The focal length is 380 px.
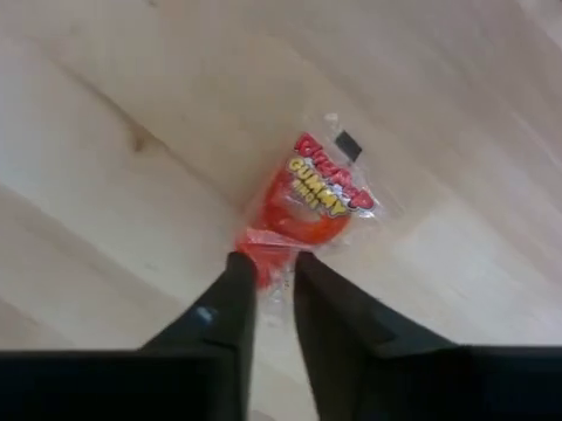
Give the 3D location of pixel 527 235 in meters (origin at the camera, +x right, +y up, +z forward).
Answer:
(0.079, -0.008, 0.130)

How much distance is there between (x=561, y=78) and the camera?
11.0 cm

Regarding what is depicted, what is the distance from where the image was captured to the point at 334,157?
0.380 feet

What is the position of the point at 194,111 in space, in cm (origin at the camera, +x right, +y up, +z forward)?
(-2.6, 2.9, 11.2)

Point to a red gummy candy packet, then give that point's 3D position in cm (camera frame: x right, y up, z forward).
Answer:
(315, 200), at (1.0, 0.3, 11.2)

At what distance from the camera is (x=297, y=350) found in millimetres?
150

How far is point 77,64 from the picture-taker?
0.10 m

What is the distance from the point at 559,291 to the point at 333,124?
99mm

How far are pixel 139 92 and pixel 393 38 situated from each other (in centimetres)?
7.3

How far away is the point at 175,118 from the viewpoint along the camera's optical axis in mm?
113

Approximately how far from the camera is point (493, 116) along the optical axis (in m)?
0.11

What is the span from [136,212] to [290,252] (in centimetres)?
5.3

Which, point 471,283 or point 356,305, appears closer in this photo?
point 356,305

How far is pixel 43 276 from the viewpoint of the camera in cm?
13.5

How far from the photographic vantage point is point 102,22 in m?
0.10

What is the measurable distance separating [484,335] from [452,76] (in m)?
0.10

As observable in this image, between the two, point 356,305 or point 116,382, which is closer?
point 116,382

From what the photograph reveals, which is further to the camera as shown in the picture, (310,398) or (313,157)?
(310,398)
